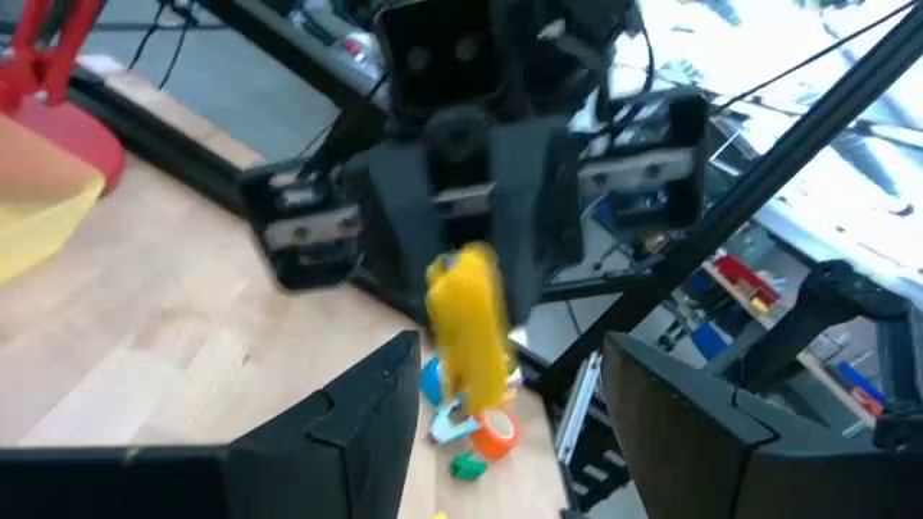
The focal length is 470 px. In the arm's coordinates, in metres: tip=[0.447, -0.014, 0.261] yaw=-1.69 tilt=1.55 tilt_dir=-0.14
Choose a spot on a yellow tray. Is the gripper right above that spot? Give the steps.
Yellow tray: pixel (49, 182)
Going straight down, the gripper lands at: (479, 378)
Offset right in the image ≈ -0.255 m
Offset up in the image ≈ 0.253 m
Image right, in the arm's axes = (cos(yaw), sin(yaw)) = (cos(-1.69), sin(-1.69)) = (-0.119, -0.993)
Image up, in the arm's axes = (-sin(yaw), cos(yaw)) = (0.993, -0.119)
Move = offset right × image right + offset up × image up = -0.255 × (-0.119, -0.993) + 0.253 × (0.993, -0.119) = (0.282, 0.223) m
Goal = tip + move = (0.447, -0.014) + (0.282, 0.223) = (0.729, 0.209) m
Distance to move = √(0.282² + 0.223²) = 0.360 m
Lined up (within 0.02 m)? 0.360 ≥ 0.02, so no
